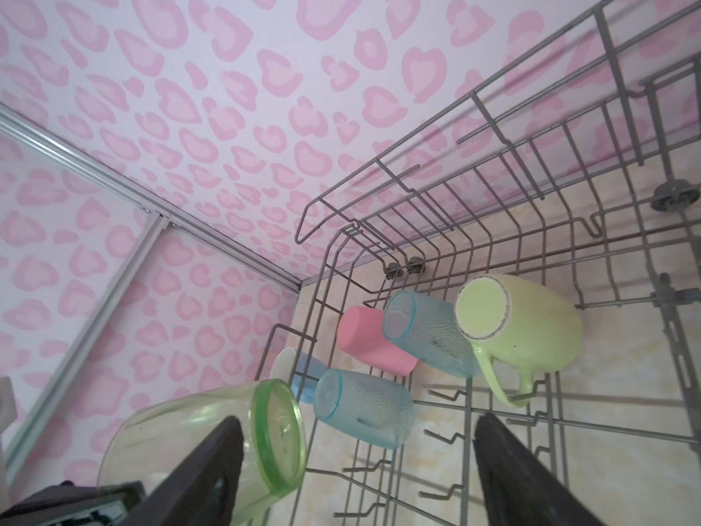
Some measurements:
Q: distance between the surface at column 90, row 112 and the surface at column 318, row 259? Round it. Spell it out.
Fifty-three centimetres
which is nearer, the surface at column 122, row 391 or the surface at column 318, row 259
The surface at column 122, row 391
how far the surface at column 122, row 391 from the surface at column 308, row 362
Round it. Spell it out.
Forty-five centimetres
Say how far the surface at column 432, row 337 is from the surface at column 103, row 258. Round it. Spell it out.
Seventy centimetres
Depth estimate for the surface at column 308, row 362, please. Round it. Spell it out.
Forty-five centimetres
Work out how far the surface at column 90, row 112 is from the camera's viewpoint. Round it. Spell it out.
Fifty-five centimetres
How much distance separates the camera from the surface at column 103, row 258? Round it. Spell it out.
Sixty-four centimetres
